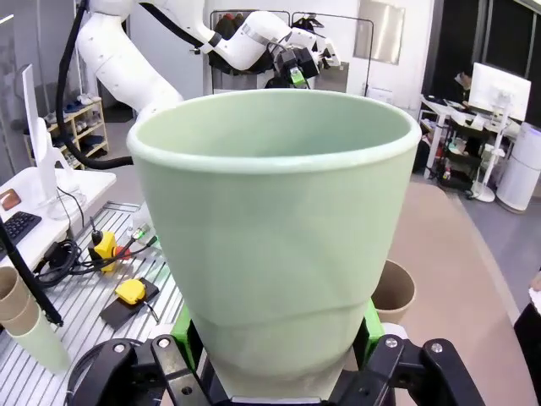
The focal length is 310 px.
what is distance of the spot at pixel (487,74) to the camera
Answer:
Maybe 204.8 centimetres.
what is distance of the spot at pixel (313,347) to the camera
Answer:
Maybe 9.2 centimetres.
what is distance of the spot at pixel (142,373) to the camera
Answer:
Maybe 9.2 centimetres.
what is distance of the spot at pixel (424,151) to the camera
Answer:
Maybe 277.4 centimetres.
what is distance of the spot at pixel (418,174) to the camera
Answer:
Maybe 288.7 centimetres.
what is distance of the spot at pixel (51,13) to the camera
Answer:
Maybe 192.8 centimetres.
